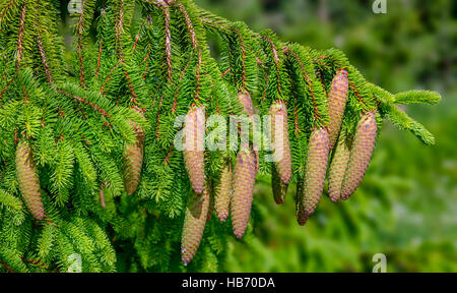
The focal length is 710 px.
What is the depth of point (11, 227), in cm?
89.6
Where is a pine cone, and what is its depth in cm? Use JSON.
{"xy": [313, 175], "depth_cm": 82.6}
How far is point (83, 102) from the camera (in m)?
0.825
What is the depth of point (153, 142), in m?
0.845
